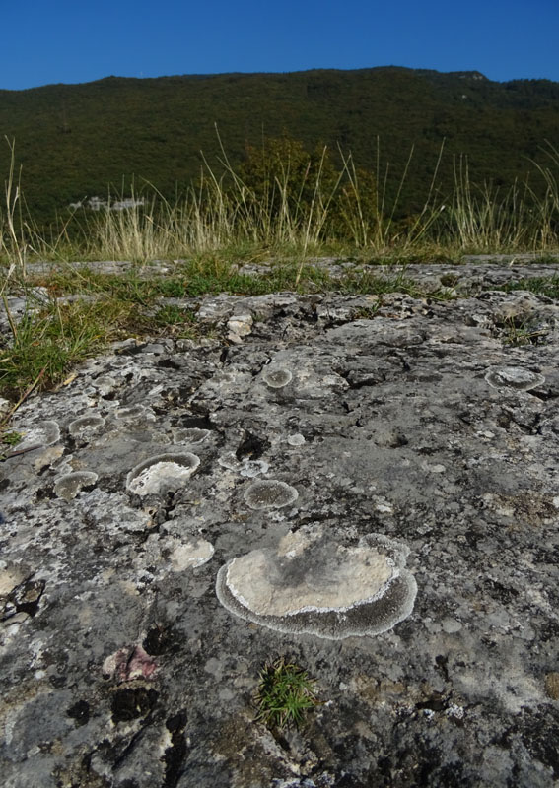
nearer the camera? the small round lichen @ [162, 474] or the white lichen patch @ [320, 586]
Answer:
white lichen patch
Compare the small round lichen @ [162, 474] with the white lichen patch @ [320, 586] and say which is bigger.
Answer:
white lichen patch
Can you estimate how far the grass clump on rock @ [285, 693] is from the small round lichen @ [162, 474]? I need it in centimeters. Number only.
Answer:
31.6
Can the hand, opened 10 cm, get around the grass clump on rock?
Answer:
yes
